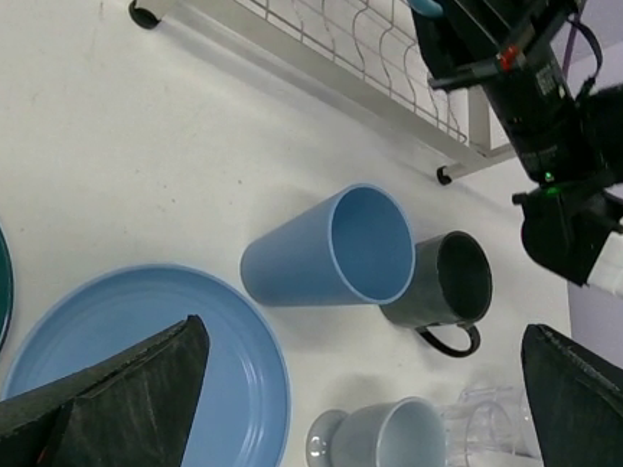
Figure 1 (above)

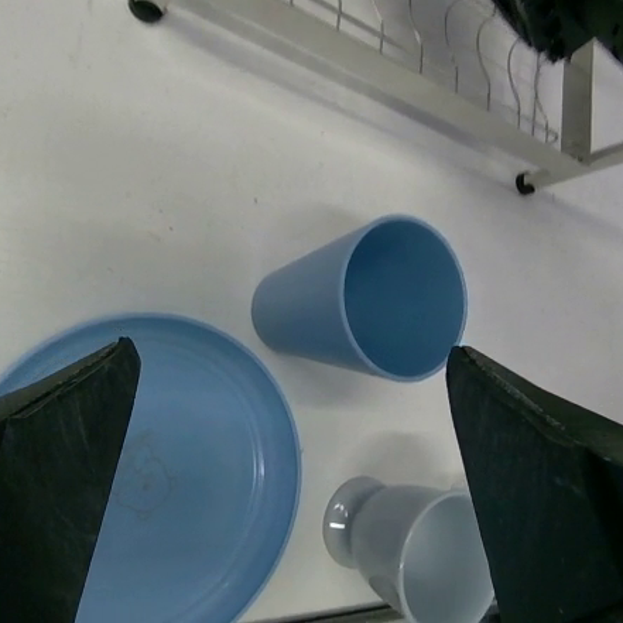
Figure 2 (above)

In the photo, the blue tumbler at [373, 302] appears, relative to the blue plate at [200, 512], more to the right.
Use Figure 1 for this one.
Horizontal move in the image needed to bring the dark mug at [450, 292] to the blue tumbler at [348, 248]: left.
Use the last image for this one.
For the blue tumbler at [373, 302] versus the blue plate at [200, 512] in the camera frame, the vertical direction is up.
